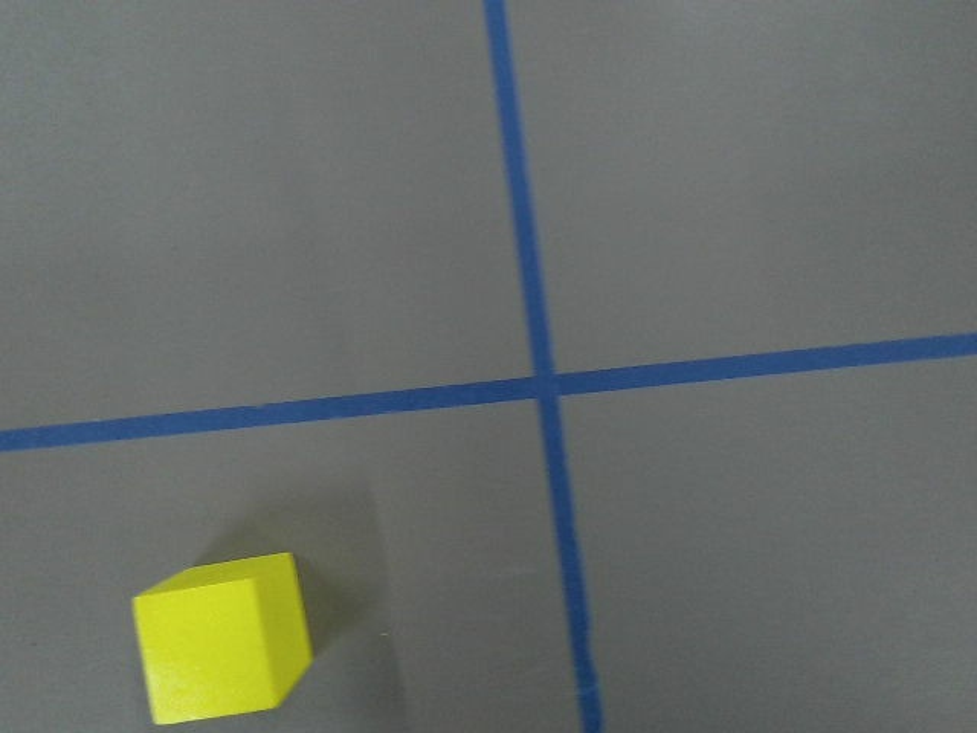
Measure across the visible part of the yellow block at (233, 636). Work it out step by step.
True span ≈ 6.8 cm
Opposite edges: (141, 652), (306, 625)
Span in pixels = sqrt((306 - 141)^2 + (652 - 625)^2) = 167 px
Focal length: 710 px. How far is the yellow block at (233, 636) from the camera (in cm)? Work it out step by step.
Distance = focal length * true span / span in pixels = 710 * 6.8 / 167 = 28.9 cm
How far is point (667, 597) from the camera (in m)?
0.31
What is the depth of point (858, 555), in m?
0.31
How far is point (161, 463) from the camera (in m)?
0.32
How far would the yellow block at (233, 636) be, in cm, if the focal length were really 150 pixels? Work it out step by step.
Distance = focal length * true span / span in pixels = 150 * 6.8 / 167 = 6.1 cm
